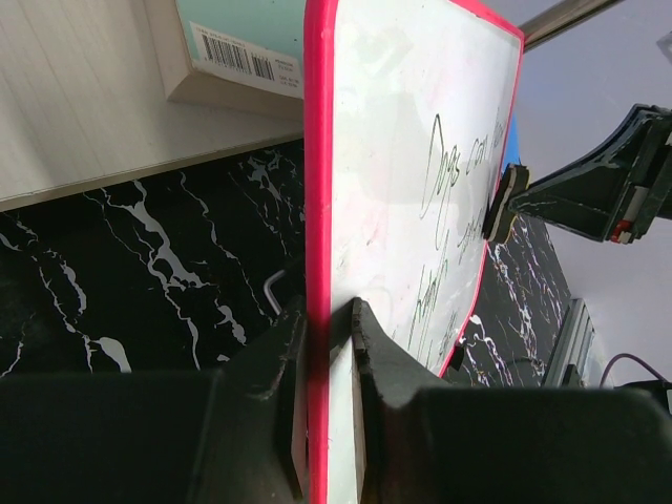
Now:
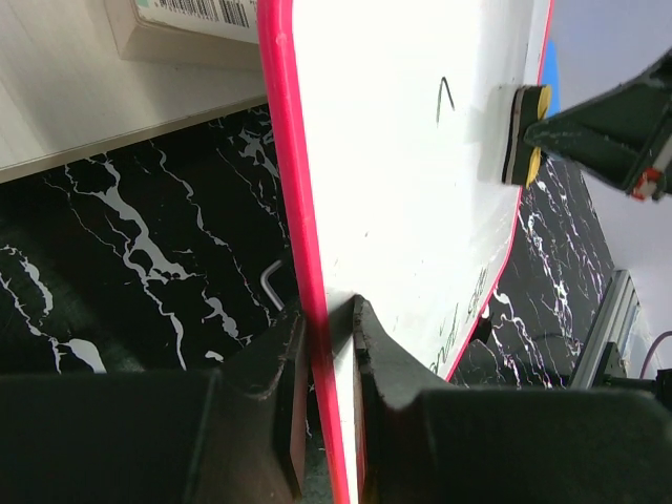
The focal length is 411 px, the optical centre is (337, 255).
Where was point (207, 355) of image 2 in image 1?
[218, 358]
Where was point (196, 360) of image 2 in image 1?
[208, 363]
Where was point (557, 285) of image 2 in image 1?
[521, 309]
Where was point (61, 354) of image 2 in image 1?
[92, 350]
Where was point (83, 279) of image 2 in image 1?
[113, 283]
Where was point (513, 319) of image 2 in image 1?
[485, 339]
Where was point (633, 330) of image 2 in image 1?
[590, 354]
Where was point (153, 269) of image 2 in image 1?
[173, 277]
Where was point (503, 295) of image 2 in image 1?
[475, 316]
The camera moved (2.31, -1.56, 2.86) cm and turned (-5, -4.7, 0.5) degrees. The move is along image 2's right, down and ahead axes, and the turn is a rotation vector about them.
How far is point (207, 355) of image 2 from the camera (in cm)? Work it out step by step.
Same point in image 1: (218, 358)
Lens distortion: small
Without the rotation = (218, 358) rotated by (5, 4.7, -0.5) degrees = (256, 320)
Parallax in x = 256 - 207 = 49 px
Pixels from centre = 256 - 337 = -81 px
Depth = (focal length × move right - pixels from centre × move ahead) / parallax = (411 × 2.31 - (-81) × 2.86) / 49 = (949.41 - (-231.66)) / 49 = 1181.07 / 49 = 24.1 cm
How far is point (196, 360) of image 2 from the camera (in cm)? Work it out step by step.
Same point in image 1: (208, 363)
Lens distortion: small
Without the rotation = (208, 363) rotated by (5, 4.7, -0.5) degrees = (247, 324)
Parallax in x = 247 - 196 = 51 px
Pixels from centre = 247 - 337 = -90 px
Depth = (focal length × move right - pixels from centre × move ahead) / parallax = (411 × 2.31 - (-90) × 2.86) / 51 = (949.41 - (-257.4)) / 51 = 1206.81 / 51 = 23.7 cm
